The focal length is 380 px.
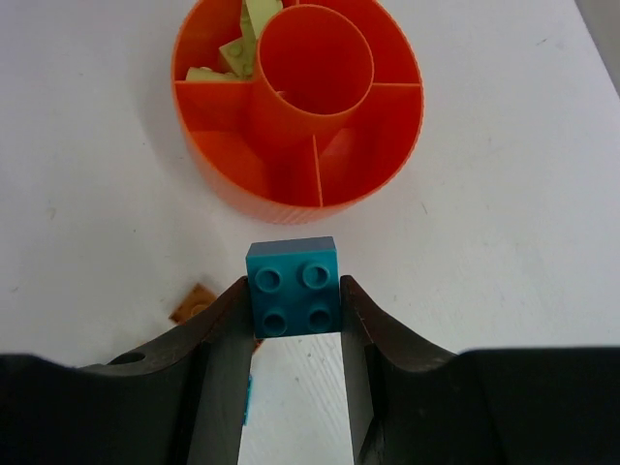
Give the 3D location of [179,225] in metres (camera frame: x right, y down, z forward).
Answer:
(-0.099, -0.008, 0.285)

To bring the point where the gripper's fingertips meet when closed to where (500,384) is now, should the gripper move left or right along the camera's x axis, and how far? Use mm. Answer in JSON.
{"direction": "right", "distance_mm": 21}

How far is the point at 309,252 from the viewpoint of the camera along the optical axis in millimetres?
134

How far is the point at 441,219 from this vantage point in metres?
0.338

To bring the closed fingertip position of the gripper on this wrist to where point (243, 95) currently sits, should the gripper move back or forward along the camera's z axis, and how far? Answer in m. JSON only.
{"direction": "forward", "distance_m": 0.077}

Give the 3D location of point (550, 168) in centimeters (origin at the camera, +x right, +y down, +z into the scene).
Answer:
(23.5, -6.6, 37.2)

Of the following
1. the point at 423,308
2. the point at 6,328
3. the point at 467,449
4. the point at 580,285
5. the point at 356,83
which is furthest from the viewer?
the point at 580,285

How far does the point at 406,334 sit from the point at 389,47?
21.8cm

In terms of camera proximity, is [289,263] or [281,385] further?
[281,385]

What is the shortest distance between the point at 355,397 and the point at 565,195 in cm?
37.6

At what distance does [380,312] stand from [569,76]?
1.388 feet

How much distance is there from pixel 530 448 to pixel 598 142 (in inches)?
18.50

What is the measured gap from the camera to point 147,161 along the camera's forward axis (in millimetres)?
285

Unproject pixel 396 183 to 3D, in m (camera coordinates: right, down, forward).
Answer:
(0.073, -0.045, 0.331)

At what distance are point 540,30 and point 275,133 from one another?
33.7 cm

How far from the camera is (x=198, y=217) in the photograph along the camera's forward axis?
0.289m

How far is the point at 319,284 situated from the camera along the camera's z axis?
135mm

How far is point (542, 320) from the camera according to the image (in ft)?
1.150

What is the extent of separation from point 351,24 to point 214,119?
0.345 ft

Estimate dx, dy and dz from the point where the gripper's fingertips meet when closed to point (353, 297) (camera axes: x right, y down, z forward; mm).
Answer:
(18, 0, -33)

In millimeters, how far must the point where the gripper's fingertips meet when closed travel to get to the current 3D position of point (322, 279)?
16

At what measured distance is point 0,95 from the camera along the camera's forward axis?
266mm

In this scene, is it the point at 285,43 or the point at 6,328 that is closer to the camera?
the point at 285,43

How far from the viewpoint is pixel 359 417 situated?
8.5 cm

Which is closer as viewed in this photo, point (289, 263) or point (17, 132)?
point (289, 263)

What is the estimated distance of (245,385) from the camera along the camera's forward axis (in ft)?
0.392

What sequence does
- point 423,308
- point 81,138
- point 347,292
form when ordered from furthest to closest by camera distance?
point 423,308
point 81,138
point 347,292
